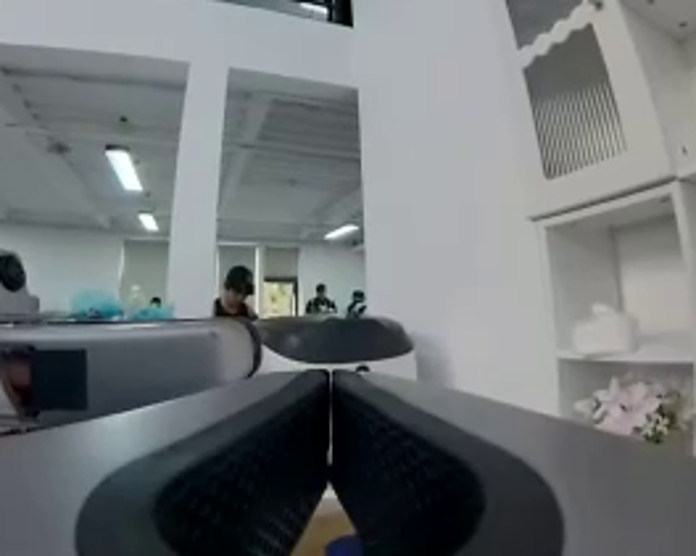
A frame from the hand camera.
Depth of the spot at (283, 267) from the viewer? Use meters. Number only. 5.894
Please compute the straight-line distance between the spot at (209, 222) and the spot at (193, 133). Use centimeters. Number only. 46.4
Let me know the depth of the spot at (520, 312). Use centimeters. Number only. 111.5
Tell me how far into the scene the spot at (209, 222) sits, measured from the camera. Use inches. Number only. 70.8
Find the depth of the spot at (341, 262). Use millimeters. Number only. 6028
